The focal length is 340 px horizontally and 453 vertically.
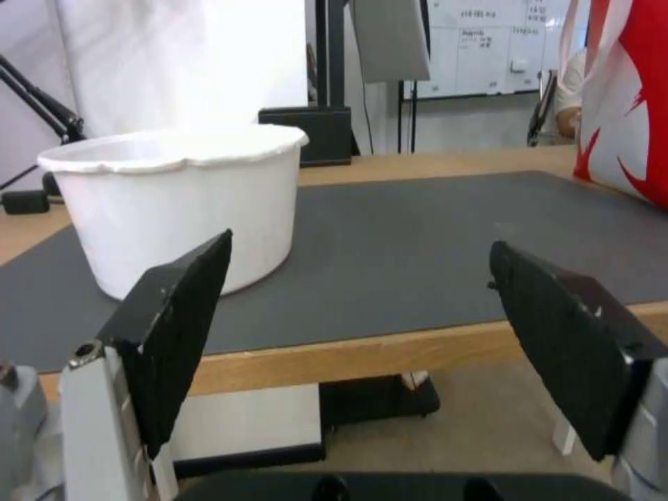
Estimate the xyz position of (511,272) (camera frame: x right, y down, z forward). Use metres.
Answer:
(0.059, 0.005, 0.113)

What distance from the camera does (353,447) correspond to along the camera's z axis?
1.188 metres

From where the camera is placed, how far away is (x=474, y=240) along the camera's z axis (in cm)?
39.0

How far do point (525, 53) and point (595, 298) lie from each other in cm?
350.6

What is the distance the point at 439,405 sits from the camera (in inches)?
50.54

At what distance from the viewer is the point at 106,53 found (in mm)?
767

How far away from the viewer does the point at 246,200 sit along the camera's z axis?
0.282 m

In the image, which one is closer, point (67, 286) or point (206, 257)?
point (206, 257)

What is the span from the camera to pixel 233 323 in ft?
0.908

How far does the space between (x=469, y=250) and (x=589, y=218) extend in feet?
0.624

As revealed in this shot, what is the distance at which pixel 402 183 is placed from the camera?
609 millimetres

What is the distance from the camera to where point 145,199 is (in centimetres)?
25.0

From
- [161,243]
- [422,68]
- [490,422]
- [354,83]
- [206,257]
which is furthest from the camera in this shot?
[354,83]

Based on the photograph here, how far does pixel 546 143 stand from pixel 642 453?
2.460m

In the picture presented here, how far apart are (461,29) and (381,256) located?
3006 millimetres

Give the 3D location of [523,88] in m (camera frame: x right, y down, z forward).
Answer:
(1.692, -1.096, 2.993)

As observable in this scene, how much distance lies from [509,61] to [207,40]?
2.948 meters

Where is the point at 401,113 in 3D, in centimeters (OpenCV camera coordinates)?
(58.9, -90.5, 292.4)

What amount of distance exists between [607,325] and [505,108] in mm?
3610

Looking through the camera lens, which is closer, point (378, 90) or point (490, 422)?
point (490, 422)

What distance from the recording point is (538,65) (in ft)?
9.705

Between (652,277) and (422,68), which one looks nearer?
(652,277)

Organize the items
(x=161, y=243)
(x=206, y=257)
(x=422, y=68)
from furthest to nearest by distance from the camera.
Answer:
(x=422, y=68) > (x=161, y=243) > (x=206, y=257)
